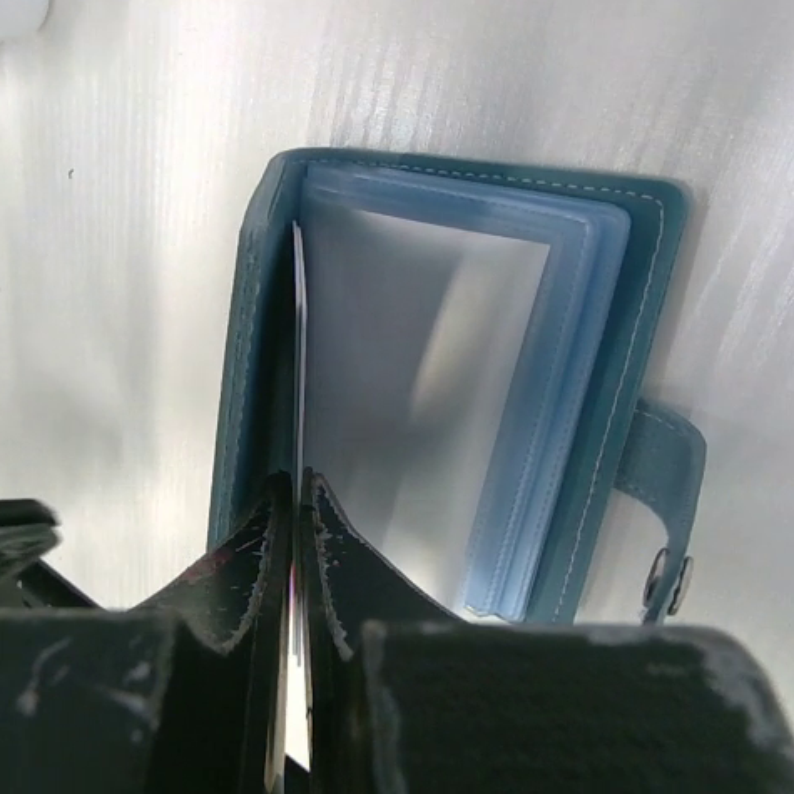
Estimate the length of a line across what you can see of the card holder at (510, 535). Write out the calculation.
True span ≈ 9.0 cm
Edges: (224, 364), (633, 404)
Span in the image = √((633 - 224)² + (404 - 364)²) = 411 px
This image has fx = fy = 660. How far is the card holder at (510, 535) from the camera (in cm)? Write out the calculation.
Distance from the camera = focal length × true span / span in the image = 660 × 9.0 / 411 = 14.5 cm
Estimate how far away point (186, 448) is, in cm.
21.7
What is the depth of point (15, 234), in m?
0.24
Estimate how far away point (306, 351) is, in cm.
16.4
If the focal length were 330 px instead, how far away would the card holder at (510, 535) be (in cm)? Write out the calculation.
Distance from the camera = focal length × true span / span in the image = 330 × 9.0 / 411 = 7.2 cm
